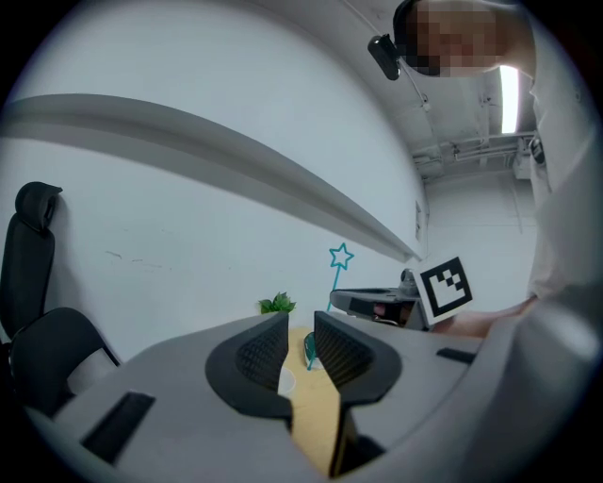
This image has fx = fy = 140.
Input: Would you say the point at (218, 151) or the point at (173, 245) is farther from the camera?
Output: point at (218, 151)
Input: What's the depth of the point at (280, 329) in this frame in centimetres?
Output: 9.6
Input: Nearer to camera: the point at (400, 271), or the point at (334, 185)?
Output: point at (334, 185)
